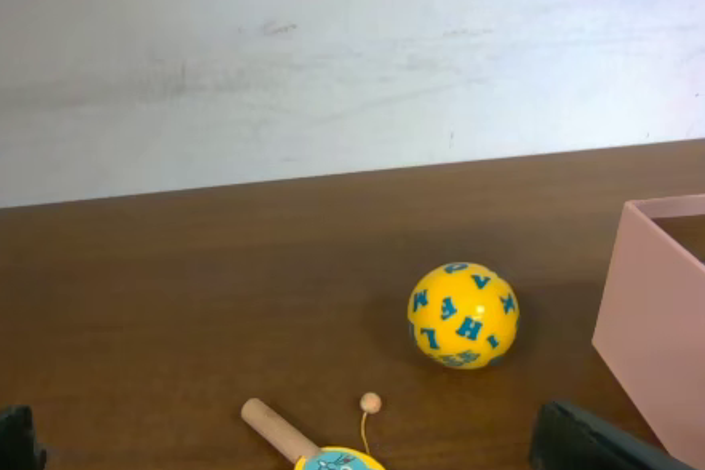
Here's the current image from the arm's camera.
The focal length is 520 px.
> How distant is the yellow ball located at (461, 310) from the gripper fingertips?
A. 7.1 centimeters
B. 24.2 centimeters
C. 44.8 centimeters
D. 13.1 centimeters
B
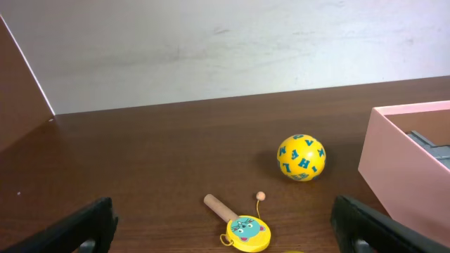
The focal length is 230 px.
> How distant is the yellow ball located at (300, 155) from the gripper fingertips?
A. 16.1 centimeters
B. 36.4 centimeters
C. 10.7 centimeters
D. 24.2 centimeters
D
